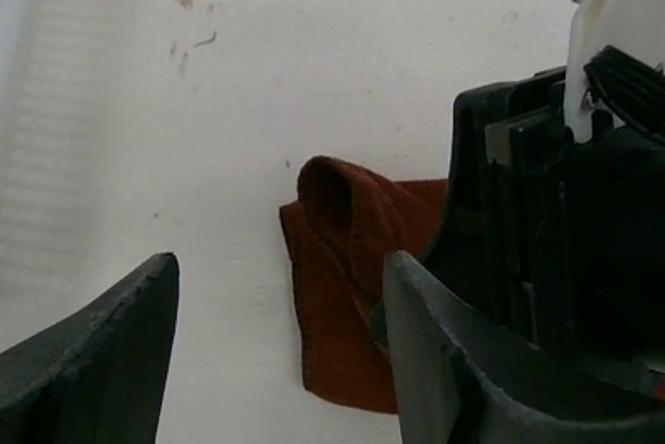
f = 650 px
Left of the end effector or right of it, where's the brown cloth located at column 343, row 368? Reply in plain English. Easy: right.
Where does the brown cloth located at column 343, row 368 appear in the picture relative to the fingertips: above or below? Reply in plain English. In the picture, the brown cloth located at column 343, row 368 is below the fingertips.
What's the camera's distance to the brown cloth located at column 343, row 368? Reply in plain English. About 12.8 inches from the camera.
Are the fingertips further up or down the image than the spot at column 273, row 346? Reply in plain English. In the image, the fingertips appear further up.
